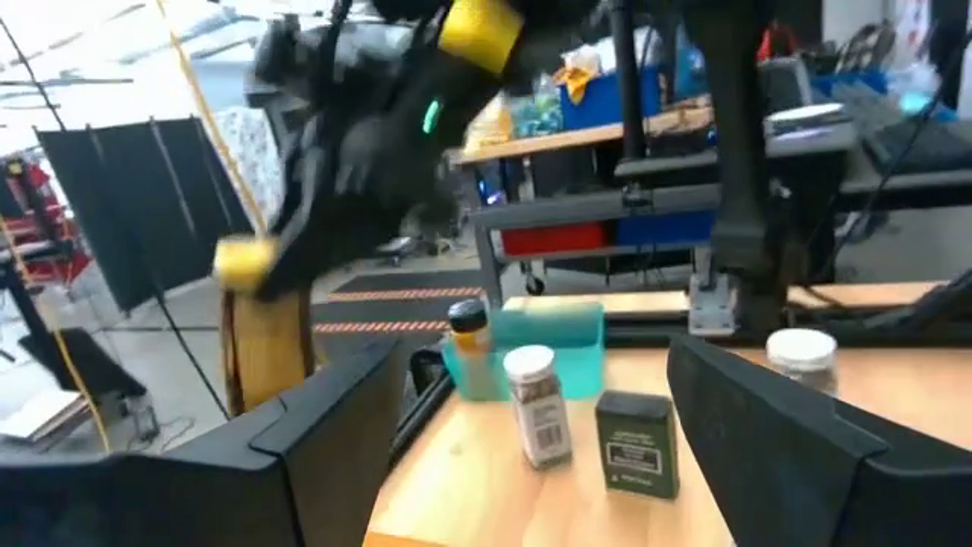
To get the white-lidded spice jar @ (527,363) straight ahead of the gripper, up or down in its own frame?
down
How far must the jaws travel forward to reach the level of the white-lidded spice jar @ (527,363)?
28.6 cm
